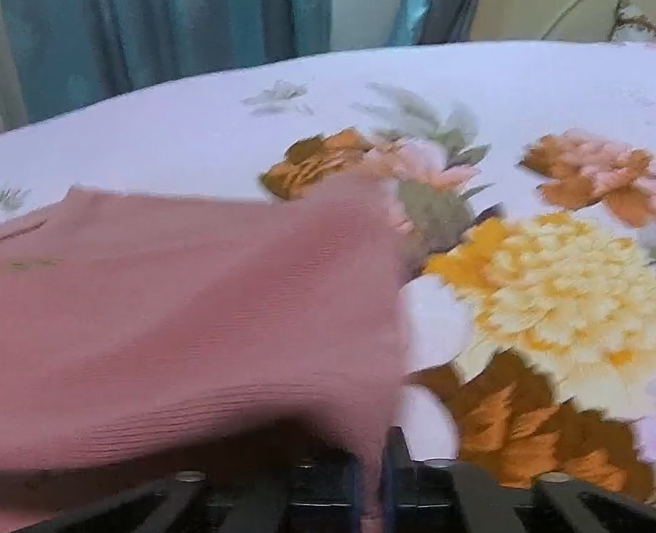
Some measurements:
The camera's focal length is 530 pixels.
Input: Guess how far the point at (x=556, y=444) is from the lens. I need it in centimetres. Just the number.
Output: 16.0
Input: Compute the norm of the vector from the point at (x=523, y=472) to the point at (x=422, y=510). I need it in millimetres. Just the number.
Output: 87
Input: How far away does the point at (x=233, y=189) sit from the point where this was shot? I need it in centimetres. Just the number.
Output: 32.0
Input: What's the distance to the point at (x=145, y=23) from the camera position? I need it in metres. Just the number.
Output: 1.142
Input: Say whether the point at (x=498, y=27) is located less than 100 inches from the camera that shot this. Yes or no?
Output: yes
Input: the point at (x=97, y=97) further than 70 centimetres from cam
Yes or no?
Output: yes
